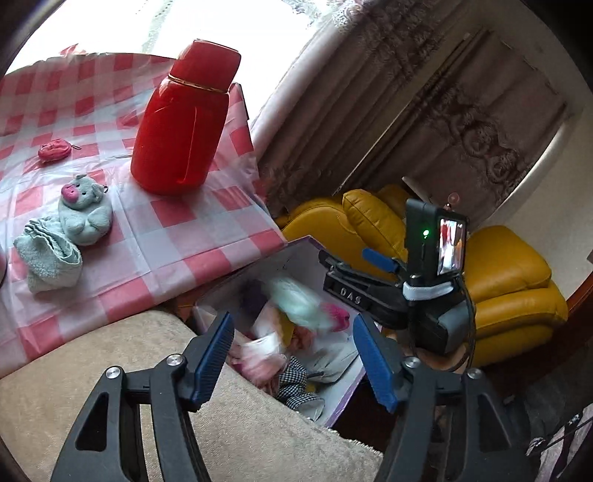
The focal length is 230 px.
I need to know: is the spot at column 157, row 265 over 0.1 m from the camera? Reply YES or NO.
YES

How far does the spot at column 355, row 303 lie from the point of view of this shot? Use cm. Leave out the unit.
18.2

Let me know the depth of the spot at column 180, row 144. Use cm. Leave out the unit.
23.7

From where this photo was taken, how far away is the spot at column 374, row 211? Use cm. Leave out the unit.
62.7

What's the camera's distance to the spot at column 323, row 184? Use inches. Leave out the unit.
55.1

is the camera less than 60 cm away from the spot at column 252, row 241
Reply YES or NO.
YES

